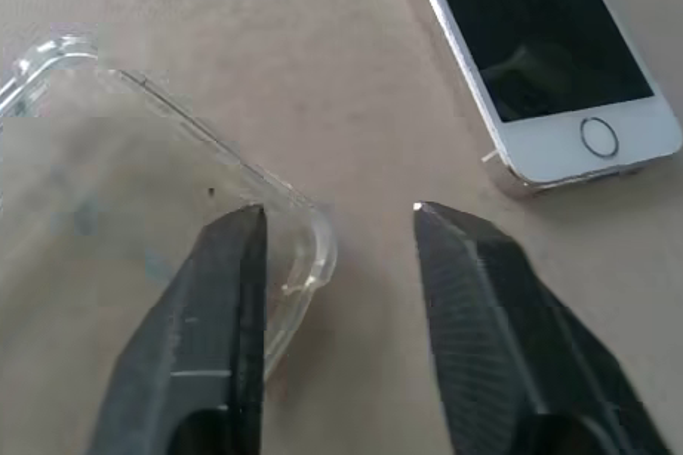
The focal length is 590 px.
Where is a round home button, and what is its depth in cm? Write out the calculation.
Position in the image: (599, 137)
Opposite edges: (582, 121), (615, 153)
Size in the image = sqrt((615 - 582)^2 + (153 - 121)^2) = 46 px
True size: about 1.1 cm
Distance from the camera = focal length * true size / size in the image = 590 * 1.1 / 46 = 14.1 cm
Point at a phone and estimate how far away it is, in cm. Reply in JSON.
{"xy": [572, 107], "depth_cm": 13.9}
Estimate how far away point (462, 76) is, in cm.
13.6
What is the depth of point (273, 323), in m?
0.10
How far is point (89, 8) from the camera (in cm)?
12.5
